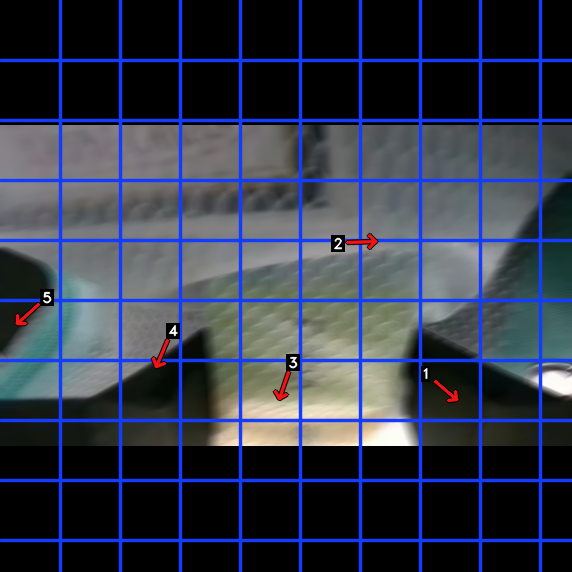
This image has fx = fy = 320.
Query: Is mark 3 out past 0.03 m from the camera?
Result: yes
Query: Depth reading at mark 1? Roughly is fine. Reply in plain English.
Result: Seen from the camera, mark 1 lies at a depth of 0.07 m.
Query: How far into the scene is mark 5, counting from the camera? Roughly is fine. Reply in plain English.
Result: The camera depth at mark 5 is 0.17 m.
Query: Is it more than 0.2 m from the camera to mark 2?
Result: no
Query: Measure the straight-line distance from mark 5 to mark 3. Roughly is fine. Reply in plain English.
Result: Measured in 3D, the distance from mark 5 to mark 3 is 0.17 m.
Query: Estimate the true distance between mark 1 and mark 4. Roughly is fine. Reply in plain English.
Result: The real-world distance between mark 1 and mark 4 is approximately 0.07 m.
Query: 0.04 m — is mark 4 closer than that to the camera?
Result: no
